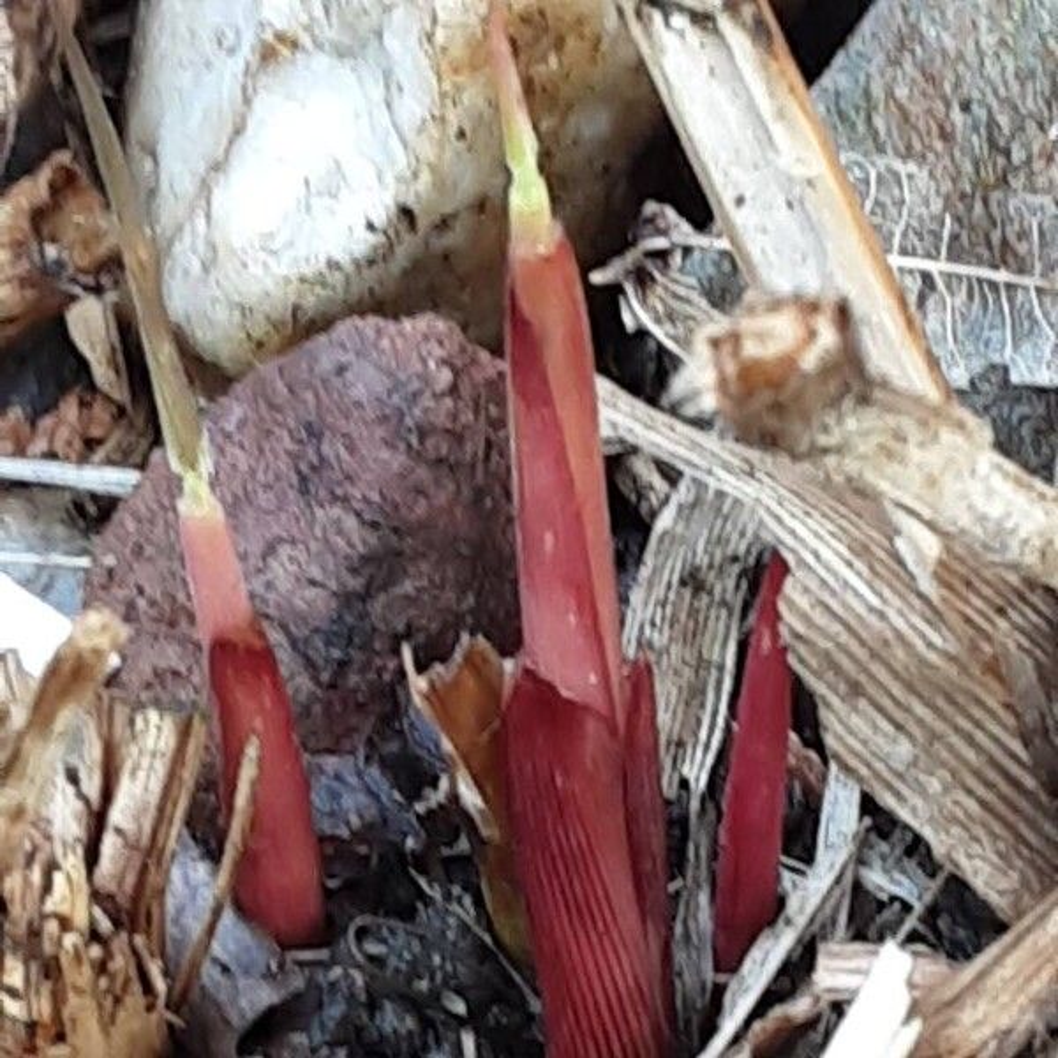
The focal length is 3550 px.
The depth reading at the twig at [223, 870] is 24.0 cm.
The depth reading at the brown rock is 27.1 cm.
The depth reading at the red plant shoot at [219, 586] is 23.8 cm.
